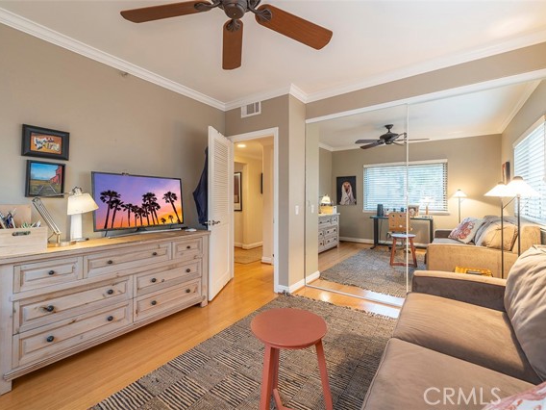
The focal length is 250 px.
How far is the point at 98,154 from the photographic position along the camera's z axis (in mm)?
2470

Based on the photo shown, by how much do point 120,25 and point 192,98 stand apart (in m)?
1.29

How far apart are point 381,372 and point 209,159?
8.42 feet

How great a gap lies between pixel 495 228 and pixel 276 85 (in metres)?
2.85

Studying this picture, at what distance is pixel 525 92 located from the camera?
237cm

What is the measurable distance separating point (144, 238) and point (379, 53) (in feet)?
9.51

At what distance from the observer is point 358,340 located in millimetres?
2151

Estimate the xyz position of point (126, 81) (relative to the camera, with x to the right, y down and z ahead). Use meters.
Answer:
(-1.57, -1.32, 2.68)

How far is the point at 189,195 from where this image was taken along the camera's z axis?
3350mm

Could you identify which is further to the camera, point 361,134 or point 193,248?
point 361,134

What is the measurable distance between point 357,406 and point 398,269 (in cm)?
240

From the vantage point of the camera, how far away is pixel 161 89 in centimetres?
300

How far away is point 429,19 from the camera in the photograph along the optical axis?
204 cm

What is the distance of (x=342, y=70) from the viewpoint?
2832 mm

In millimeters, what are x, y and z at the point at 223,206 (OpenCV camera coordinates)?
(-671, 18, 3397)

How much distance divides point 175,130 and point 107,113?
77 centimetres

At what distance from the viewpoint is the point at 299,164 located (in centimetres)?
350

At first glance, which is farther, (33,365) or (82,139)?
(82,139)

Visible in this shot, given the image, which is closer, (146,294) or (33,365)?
(33,365)

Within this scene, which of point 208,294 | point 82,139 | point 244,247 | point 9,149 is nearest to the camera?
point 9,149

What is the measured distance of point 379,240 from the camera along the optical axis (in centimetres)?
353

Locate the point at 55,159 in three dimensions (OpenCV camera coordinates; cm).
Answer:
(-189, -40, 217)

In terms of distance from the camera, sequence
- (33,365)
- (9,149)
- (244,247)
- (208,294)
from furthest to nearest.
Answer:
(244,247) → (208,294) → (9,149) → (33,365)
